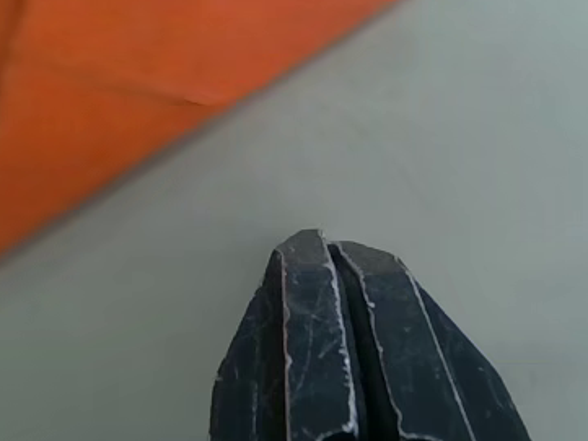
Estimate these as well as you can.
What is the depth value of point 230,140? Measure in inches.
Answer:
approx. 4.4 in
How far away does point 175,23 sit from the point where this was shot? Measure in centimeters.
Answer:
approx. 11.7 cm
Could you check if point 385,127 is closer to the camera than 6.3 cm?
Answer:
no
